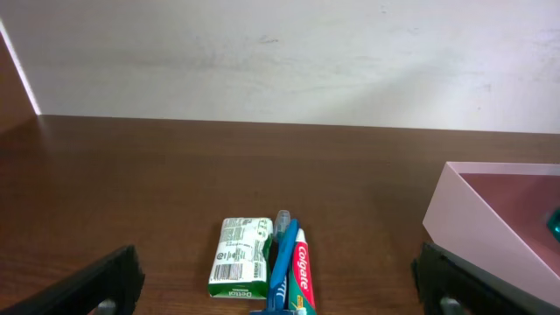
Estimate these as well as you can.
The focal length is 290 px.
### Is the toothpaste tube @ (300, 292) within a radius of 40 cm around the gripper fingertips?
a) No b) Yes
b

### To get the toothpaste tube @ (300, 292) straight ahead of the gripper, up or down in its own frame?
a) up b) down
b

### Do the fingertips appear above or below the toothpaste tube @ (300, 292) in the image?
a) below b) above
b

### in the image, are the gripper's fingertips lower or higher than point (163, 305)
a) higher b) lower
a

